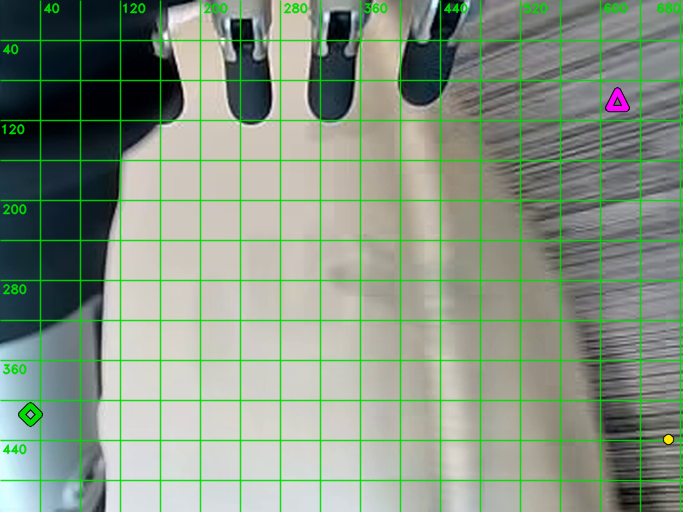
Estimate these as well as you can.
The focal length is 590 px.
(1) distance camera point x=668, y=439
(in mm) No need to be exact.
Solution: 573 mm
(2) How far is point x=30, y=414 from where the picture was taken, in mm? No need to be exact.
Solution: 56 mm
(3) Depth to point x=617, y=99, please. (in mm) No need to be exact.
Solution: 668 mm
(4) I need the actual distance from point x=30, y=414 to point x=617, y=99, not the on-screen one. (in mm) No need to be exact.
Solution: 705 mm
